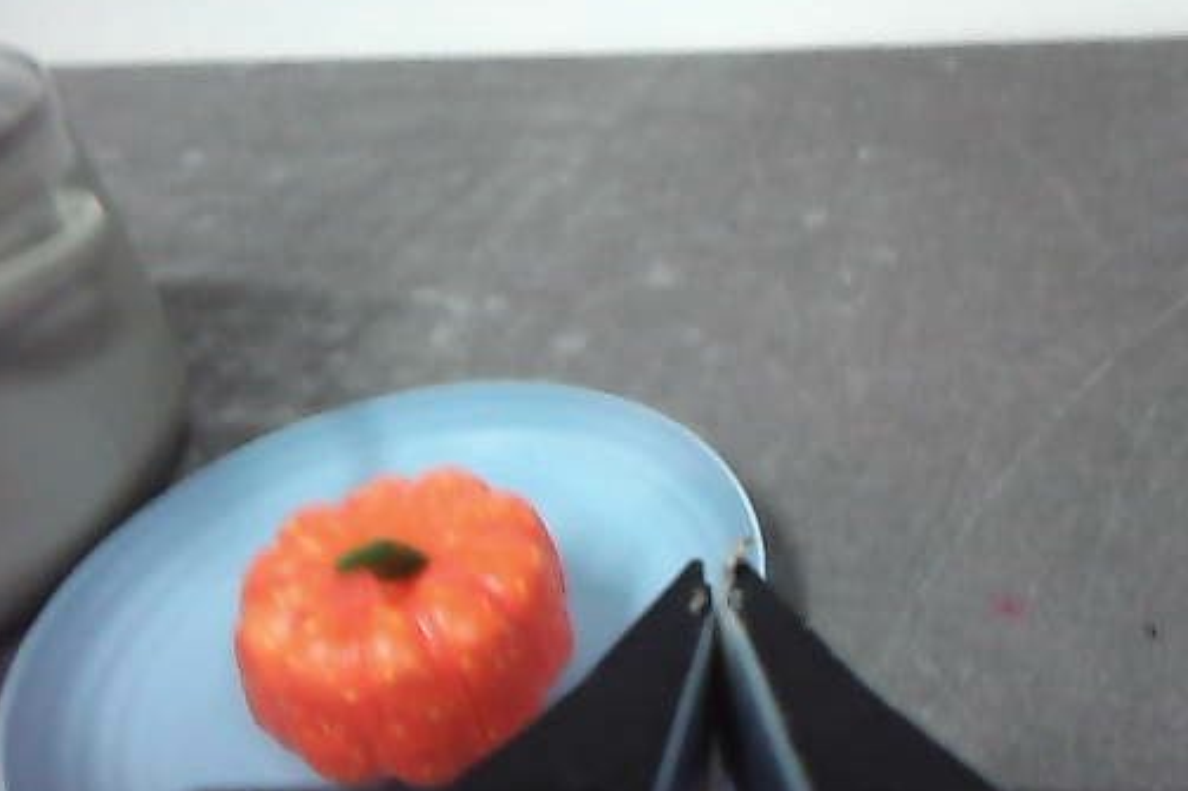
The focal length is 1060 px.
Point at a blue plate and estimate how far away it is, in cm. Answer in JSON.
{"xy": [123, 714], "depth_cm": 28.8}
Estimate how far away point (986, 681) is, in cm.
28.2
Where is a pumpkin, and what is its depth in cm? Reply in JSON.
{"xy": [402, 622], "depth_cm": 24.3}
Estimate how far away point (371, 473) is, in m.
0.367
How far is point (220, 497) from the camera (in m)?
0.345
